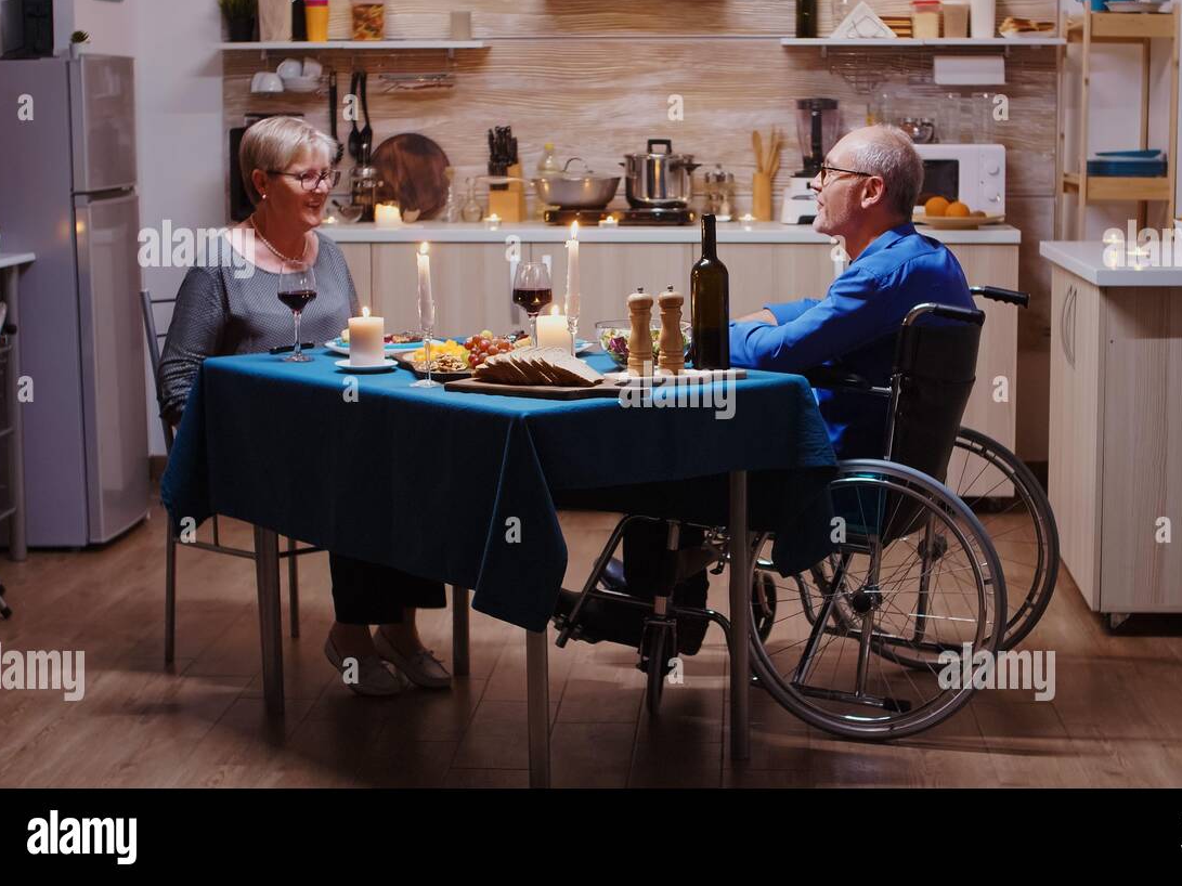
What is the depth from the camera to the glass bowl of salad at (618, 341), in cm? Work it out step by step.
Opposite edges: (597, 341), (691, 341)
Real span across the line of sight ≈ 17.9 cm
Span in the image = 691 - 597 = 94 px
Focal length ≈ 1640 px
Distance from the camera = focal length × real span / span in the image = 1640 × 17.9 / 94 = 312.3 cm
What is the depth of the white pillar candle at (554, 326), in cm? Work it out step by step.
Opposite edges: (553, 304), (553, 348)
Real span across the line of sight ≈ 8.0 cm
Span in the image = 348 - 304 = 44 px
Distance from the camera = focal length × real span / span in the image = 1640 × 8.0 / 44 = 298.2 cm
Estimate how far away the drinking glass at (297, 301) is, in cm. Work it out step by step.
Opposite edges: (297, 265), (297, 362)
Real span across the line of sight ≈ 18.7 cm
Span in the image = 362 - 265 = 97 px
Distance from the camera = focal length × real span / span in the image = 1640 × 18.7 / 97 = 316.2 cm
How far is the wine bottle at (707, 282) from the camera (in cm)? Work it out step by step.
Opposite edges: (710, 214), (709, 370)
Real span across the line of sight ≈ 27.8 cm
Span in the image = √((710 - 709)² + (370 - 214)²) = 156 px
Distance from the camera = focal length × real span / span in the image = 1640 × 27.8 / 156 = 292.3 cm
